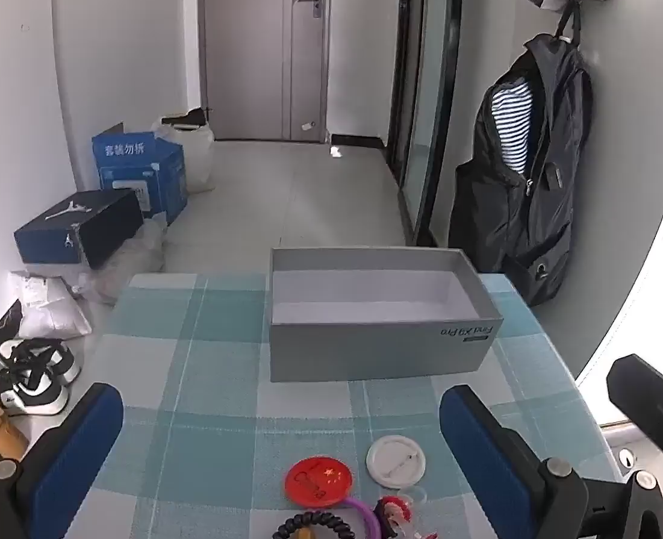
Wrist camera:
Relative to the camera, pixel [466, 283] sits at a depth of 33 cm.
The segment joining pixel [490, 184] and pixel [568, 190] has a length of 12 cm.
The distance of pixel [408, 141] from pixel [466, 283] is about 136 cm.
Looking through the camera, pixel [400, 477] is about 22 cm away.
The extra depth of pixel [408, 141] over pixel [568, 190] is 110 cm.
